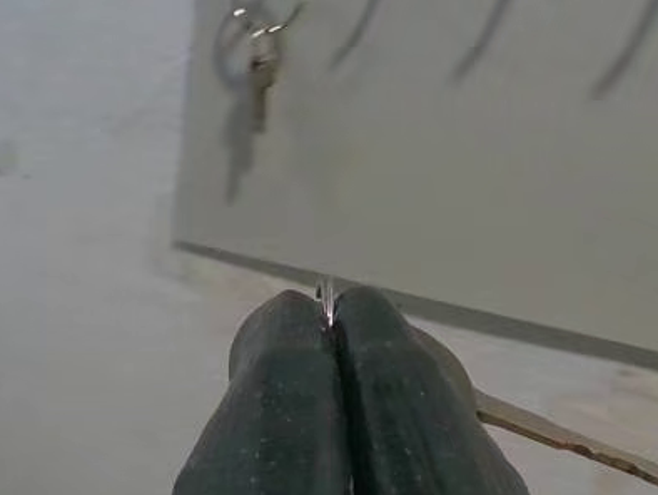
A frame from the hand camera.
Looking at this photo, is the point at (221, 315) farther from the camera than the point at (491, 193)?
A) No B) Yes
B)
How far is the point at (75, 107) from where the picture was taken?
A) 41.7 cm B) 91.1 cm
A)
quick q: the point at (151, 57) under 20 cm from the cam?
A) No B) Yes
A)
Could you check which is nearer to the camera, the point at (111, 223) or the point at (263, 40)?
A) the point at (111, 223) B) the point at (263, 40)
B)
